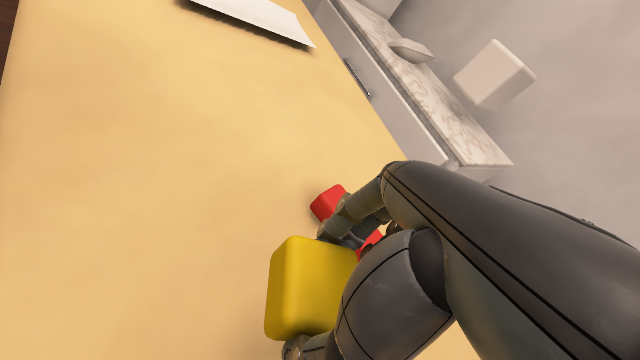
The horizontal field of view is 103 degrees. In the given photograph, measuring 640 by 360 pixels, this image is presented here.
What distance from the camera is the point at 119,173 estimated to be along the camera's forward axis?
0.270m

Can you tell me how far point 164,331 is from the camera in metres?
0.216

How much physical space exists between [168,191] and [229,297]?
135 mm

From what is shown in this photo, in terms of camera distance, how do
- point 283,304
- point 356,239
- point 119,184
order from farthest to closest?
point 119,184, point 356,239, point 283,304

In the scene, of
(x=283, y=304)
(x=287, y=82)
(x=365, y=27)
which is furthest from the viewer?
(x=365, y=27)

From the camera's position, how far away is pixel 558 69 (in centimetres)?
136.3

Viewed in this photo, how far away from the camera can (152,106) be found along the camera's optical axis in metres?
0.342

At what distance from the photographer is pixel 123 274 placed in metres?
0.223

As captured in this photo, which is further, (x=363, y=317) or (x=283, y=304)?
(x=283, y=304)

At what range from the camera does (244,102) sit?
1.472 ft

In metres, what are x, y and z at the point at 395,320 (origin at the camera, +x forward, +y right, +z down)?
(0.081, 0.024, 0.045)

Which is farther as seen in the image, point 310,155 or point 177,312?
point 310,155

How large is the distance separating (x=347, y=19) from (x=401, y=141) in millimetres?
834

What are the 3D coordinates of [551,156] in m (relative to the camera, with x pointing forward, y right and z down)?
(1.394, 1.267, -0.129)

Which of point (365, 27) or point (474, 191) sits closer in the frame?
point (474, 191)

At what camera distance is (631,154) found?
1.181m

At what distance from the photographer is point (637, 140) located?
116.6 centimetres

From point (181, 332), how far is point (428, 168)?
24.3cm

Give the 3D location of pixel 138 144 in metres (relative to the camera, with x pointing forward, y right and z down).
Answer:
(0.300, -0.214, -0.042)

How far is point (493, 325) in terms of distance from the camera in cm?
5.6

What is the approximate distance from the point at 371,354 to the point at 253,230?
247 mm

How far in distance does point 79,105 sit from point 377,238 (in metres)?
0.401

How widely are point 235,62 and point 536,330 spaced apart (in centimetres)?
56.8
